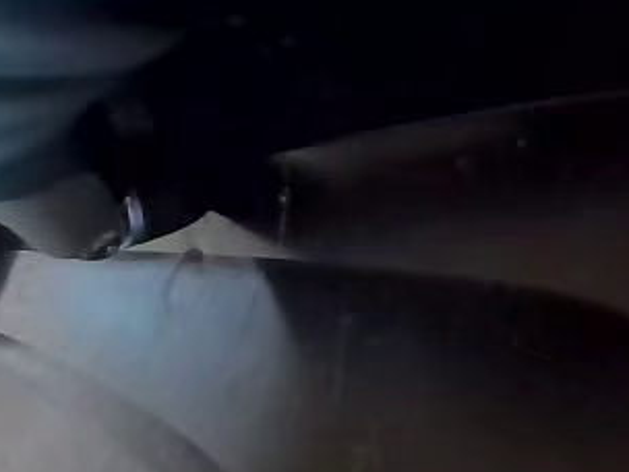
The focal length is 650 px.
So how far away from us is the spot at pixel (534, 305) in this picture? Don't use digits.
eleven centimetres
Give the 3D distance separating the spot at pixel (412, 232) and the spot at pixel (534, 305). Don't use digits.
three centimetres
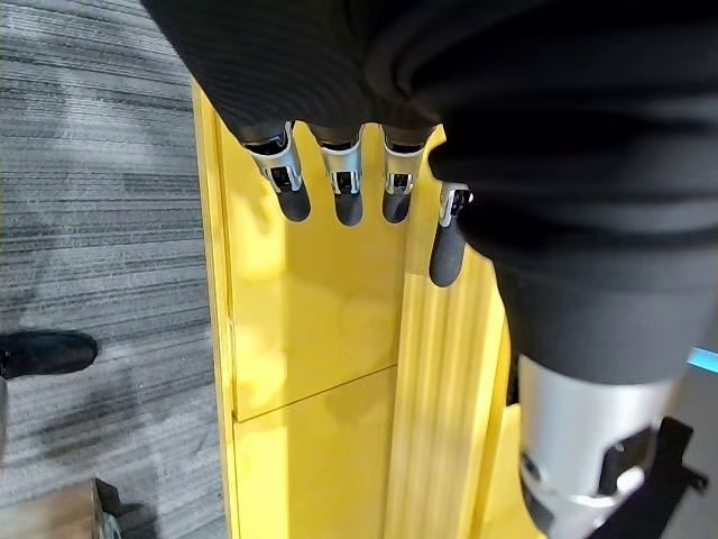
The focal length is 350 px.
So how far away from us is the spot at pixel (274, 58) in this picture? Don't use digits.
seven centimetres
Give the 3D distance separating the spot at pixel (277, 99) and the spot at pixel (141, 254). Don't use digits.
sixty-two centimetres
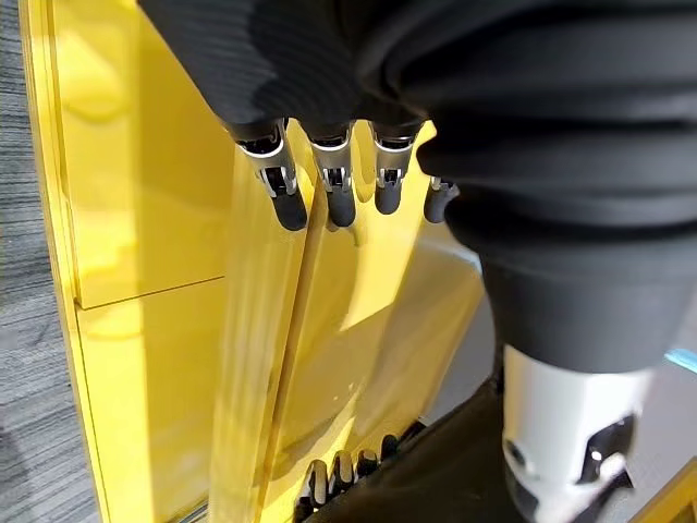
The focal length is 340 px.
So how far away from us is the spot at pixel (318, 428) in this picture? Don't use digits.
twenty-nine centimetres
Give the 3D distance separating the spot at pixel (379, 153) and the spot at pixel (318, 428). Don't use digits.
twenty-four centimetres
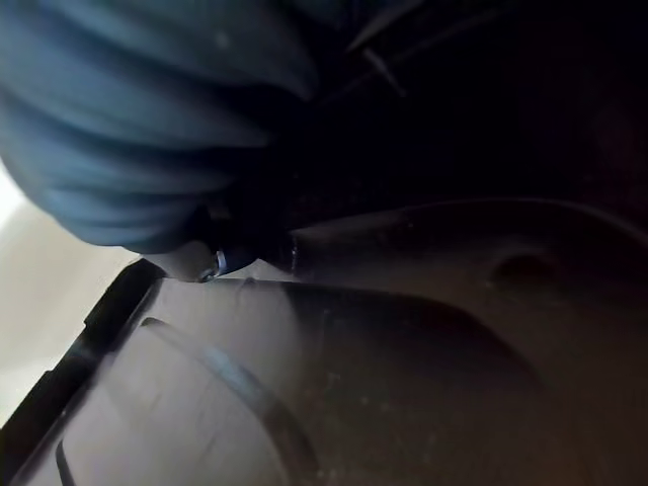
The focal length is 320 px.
So how far away from us is the spot at pixel (357, 248) in this picture? Don't use digits.
twelve centimetres
Give the 3D distance separating the spot at pixel (111, 39) and the spot at pixel (203, 379). Don't use digits.
eleven centimetres
